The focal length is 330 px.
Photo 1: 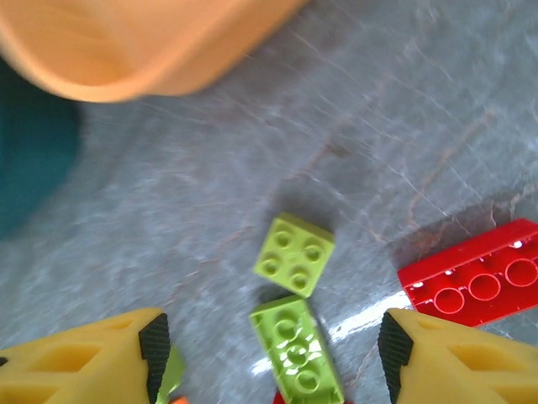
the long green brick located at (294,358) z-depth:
7.2 inches
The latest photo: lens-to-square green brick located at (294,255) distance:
6.5 inches
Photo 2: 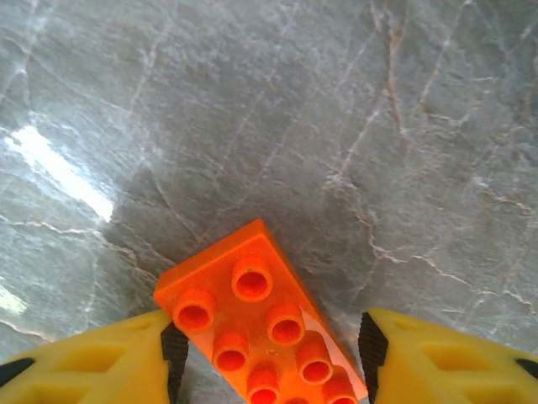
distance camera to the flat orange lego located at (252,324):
3.3 inches
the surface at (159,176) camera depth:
3.1 inches
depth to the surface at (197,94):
2.9 inches
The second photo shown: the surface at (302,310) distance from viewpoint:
3.3 inches
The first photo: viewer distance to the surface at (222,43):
5.2 inches
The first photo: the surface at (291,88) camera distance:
6.7 inches
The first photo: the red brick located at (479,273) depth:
5.6 inches
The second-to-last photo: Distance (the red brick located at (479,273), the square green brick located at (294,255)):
3.3 inches
